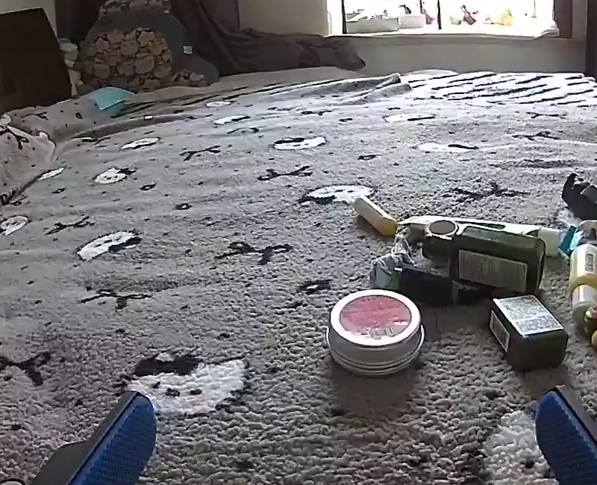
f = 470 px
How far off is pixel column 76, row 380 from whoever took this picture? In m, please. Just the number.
0.34

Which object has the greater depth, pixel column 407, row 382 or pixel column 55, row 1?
pixel column 55, row 1

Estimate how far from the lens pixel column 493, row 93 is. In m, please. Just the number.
1.09

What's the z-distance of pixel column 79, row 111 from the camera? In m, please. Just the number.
1.26

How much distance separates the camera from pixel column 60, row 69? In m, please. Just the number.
1.59

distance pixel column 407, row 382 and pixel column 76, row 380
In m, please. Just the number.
0.26

